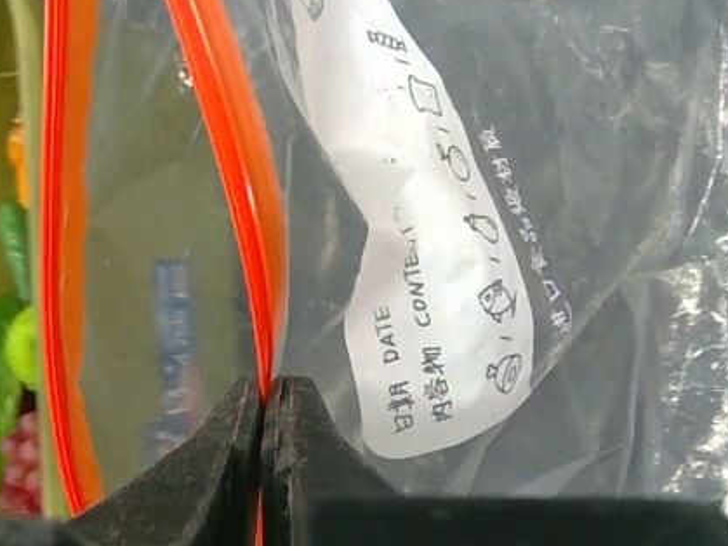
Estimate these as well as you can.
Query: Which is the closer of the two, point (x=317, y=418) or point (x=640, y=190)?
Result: point (x=317, y=418)
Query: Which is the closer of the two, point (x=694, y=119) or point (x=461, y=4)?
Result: point (x=694, y=119)
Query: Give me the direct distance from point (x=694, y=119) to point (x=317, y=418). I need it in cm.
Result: 27.0 centimeters
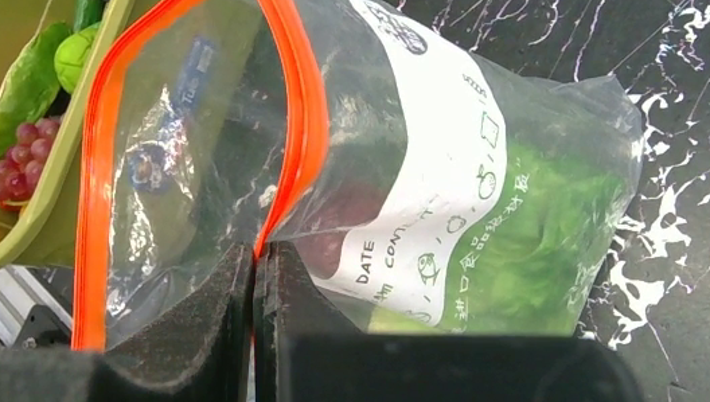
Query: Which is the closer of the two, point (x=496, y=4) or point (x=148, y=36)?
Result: point (x=148, y=36)
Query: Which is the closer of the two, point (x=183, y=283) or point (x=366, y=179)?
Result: point (x=366, y=179)
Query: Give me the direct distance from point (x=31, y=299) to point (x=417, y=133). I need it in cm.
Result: 54.0 centimeters
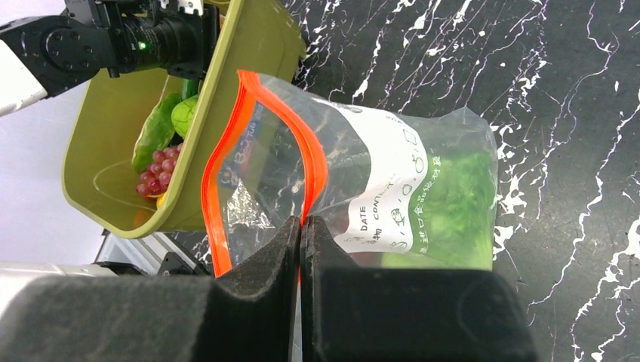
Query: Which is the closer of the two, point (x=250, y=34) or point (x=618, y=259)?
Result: point (x=618, y=259)
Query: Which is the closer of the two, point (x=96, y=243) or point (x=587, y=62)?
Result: point (x=587, y=62)
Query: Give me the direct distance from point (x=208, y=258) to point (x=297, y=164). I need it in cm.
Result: 39.7 centimeters
